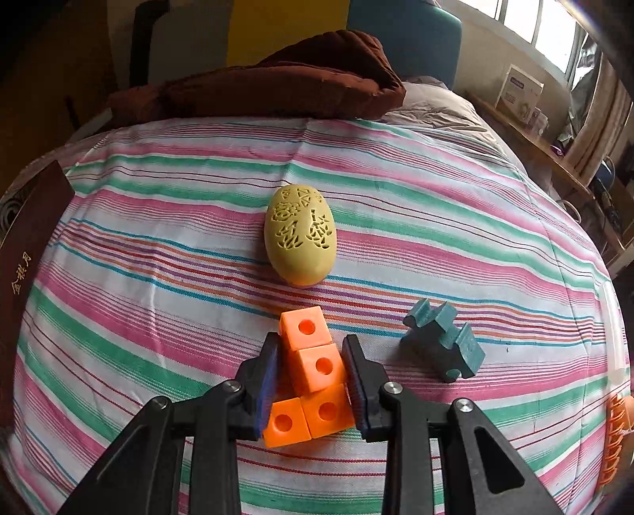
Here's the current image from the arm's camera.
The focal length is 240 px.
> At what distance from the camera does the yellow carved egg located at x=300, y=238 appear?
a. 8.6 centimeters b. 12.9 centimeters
b
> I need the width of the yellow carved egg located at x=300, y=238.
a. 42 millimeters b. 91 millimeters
a
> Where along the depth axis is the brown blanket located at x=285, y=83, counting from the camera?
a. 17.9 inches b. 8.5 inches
b
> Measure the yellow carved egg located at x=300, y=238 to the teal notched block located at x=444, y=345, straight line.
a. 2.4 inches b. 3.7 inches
b
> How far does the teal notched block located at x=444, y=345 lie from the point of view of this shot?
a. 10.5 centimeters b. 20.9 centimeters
a
